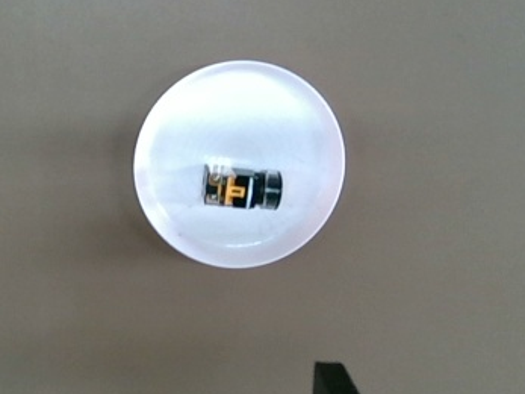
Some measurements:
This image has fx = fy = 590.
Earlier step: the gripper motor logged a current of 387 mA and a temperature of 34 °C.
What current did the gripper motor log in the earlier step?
387 mA
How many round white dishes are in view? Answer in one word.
One
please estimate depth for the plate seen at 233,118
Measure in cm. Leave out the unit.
51.3
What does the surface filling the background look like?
It is a plain, flat, brownish-grey surface.
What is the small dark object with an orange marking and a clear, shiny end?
A small bottle or jar
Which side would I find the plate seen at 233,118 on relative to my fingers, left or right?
right
